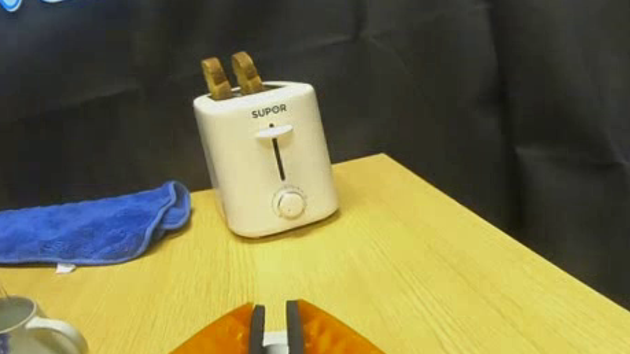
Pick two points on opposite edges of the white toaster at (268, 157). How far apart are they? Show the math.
Physical size ≈ 12.4 cm
Edge pixels: (210, 170), (325, 145)
Apparent size = √((325 - 210)² + (170 - 145)²) = 118 px
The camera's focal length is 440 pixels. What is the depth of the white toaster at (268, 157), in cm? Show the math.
Distance from the camera = focal length · physical size / apparent size = 440 · 12.4 / 118 = 46.2 cm
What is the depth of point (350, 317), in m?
0.27
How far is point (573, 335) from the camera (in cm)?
17.3
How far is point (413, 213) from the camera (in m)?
0.42
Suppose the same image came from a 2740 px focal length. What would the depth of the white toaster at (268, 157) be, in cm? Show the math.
Distance from the camera = focal length · physical size / apparent size = 2740 · 12.4 / 118 = 287.9 cm
